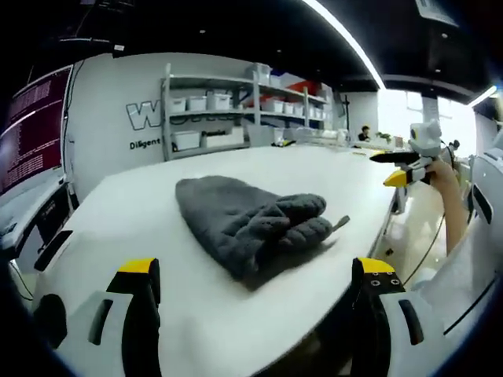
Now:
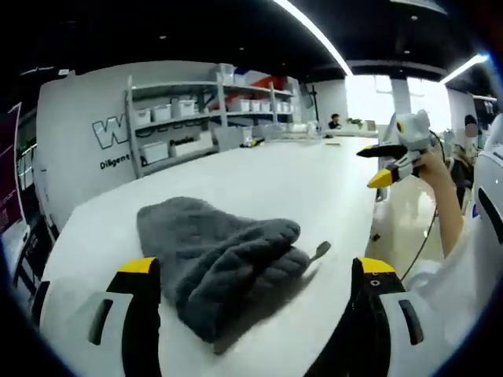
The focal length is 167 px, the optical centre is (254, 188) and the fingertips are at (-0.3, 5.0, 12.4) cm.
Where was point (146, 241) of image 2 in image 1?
[184, 205]
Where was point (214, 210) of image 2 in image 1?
[250, 186]
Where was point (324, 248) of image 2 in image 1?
[345, 220]
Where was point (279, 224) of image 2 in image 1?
[309, 196]
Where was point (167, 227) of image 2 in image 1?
[206, 195]
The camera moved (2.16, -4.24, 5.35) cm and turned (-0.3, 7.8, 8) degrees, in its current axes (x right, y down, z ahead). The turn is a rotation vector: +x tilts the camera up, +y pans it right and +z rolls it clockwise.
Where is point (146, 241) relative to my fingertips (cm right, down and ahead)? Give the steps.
Match in image 1: (184, 205)
Lens distortion: too large to triangulate
Depth ≈ 23.6 cm
Right of the camera ≈ -18.9 cm
Down from the camera ≈ 9.2 cm
Offset = (right, down, depth) - fingertips = (-18.9, 9.2, 23.6) - (-0.3, 5.0, 12.4) = (-18.6, 4.2, 11.2) cm
Would the fingertips close on that exact spot? no
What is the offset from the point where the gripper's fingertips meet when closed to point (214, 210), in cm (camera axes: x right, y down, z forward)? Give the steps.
Match in image 1: (250, 186)
Lens distortion: small
Without the rotation = (250, 186) rotated by (0.3, -7.8, -8) degrees = (227, 187)
Disparity in y = 187 - 210 = -23 px
Pixels from centre = 187 - 188 = -1 px
Depth = (focal length * move down - pixels from centre * move ahead) / disparity = (167 * (-4.24) - (-1) * 5.35) / (-23) = (-708.08 - (-5.35)) / (-23) = -702.73 / (-23) = 30.6 cm
Right of the camera ≈ -7.5 cm
Down from the camera ≈ 4.2 cm
Offset = (right, down, depth) - fingertips = (-7.5, 4.2, 30.6) - (-0.3, 5.0, 12.4) = (-7.2, -0.8, 18.2) cm
Would the fingertips close on that exact spot? no
